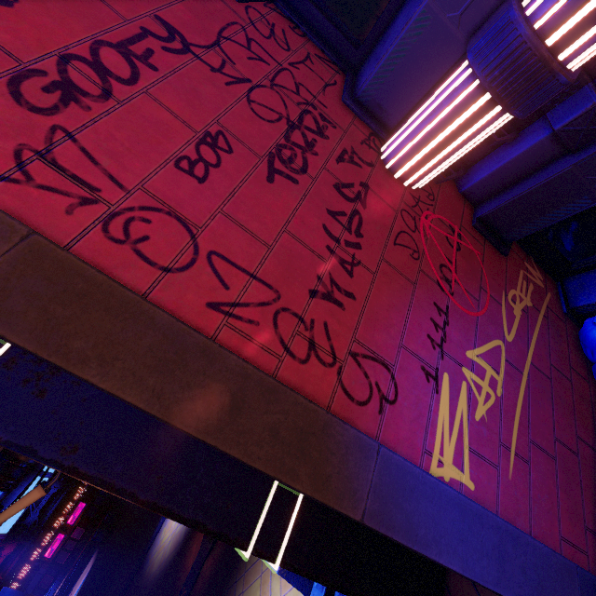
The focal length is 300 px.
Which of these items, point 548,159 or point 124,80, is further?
point 548,159

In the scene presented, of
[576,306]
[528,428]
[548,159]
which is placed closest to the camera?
[528,428]

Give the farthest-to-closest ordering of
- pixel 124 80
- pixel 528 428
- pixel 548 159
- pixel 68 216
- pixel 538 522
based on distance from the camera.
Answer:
1. pixel 548 159
2. pixel 528 428
3. pixel 538 522
4. pixel 124 80
5. pixel 68 216

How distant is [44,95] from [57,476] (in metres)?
6.31

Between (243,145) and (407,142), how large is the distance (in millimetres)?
1900

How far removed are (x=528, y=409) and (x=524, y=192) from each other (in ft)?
8.69

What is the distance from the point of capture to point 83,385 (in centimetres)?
327

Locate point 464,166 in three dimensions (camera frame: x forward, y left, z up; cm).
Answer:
(420, -234, 186)

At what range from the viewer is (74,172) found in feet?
6.24

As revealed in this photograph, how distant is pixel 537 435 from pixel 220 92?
4.91 meters

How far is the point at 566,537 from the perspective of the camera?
306cm

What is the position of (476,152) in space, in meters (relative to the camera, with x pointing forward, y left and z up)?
(4.02, -2.41, 1.97)

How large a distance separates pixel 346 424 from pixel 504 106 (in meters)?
3.08

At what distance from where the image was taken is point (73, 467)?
3.03 meters

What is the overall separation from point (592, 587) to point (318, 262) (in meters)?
3.94

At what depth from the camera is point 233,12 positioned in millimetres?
3191

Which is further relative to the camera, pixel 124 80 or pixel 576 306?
pixel 576 306

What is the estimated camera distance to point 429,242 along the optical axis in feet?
11.8

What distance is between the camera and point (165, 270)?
6.50ft

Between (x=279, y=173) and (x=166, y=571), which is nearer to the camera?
(x=279, y=173)

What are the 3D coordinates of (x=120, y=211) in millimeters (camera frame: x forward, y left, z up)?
(1963, 1169, 567)

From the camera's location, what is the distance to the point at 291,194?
2.75 m

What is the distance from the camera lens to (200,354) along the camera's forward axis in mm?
1761
